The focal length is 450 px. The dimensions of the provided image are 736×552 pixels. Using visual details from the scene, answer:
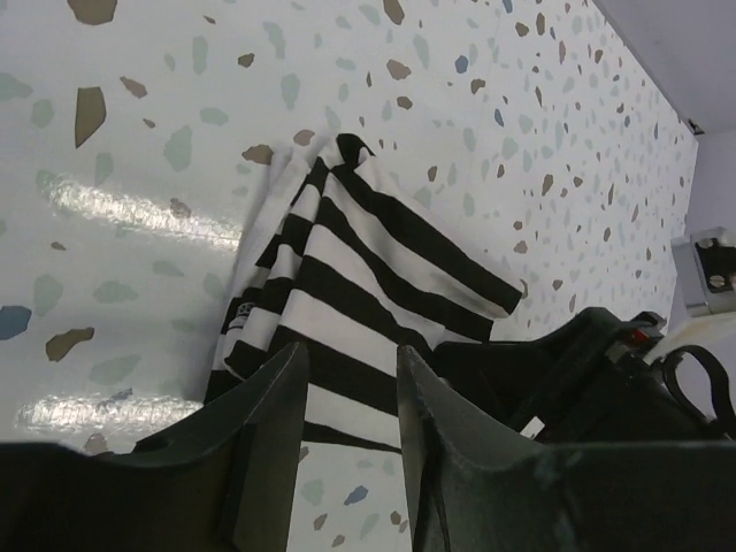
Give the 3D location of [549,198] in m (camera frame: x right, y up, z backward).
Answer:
(0.164, 0.077, -0.423)

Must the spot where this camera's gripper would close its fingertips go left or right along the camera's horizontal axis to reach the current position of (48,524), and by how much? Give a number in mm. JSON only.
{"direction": "left", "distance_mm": 17}

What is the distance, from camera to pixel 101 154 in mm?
192

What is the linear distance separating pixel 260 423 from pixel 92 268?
0.154m

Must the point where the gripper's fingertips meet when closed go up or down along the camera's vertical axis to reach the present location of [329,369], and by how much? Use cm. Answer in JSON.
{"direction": "down", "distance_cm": 2.0}

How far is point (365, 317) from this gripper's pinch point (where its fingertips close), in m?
0.097

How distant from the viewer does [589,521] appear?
1.19 inches

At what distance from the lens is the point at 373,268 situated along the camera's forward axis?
10.50 inches

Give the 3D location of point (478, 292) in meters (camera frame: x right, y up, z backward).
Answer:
(0.071, -0.009, -0.310)

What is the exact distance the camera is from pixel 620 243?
0.533 metres

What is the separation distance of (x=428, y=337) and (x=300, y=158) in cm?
14.2

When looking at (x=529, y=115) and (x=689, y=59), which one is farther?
(x=689, y=59)

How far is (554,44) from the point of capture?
0.406m

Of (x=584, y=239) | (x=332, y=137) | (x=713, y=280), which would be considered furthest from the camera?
(x=584, y=239)

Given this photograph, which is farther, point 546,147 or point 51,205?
point 546,147

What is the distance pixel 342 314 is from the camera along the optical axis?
0.234m

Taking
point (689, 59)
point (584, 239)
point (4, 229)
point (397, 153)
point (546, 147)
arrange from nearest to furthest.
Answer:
point (4, 229) < point (397, 153) < point (546, 147) < point (584, 239) < point (689, 59)

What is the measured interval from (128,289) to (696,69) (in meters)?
0.684

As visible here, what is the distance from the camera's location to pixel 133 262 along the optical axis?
0.204 m

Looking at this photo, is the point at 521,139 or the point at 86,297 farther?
the point at 521,139

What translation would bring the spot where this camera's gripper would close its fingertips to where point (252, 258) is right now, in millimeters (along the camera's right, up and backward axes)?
(-56, 36, -86)

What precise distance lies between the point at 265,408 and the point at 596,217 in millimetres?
485

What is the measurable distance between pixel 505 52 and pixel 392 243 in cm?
21.0

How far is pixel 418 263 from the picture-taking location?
27.7 centimetres

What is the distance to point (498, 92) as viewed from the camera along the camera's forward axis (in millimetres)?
361

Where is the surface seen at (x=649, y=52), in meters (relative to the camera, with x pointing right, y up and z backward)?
(0.337, 0.280, -0.545)

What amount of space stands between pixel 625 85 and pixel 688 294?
395mm
